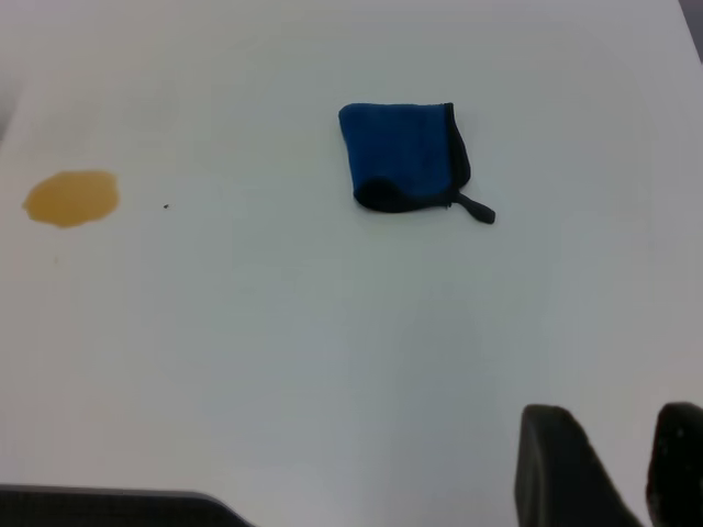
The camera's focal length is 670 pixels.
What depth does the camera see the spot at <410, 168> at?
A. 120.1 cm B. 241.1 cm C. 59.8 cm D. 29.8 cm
C.
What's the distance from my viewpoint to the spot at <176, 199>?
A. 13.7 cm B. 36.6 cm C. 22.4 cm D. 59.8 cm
D.
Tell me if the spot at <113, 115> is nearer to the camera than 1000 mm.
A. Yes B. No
A.
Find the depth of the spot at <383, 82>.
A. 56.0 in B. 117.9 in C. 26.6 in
C.
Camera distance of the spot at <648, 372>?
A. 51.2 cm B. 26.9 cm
A.
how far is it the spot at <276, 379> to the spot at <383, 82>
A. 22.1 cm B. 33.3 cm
B.
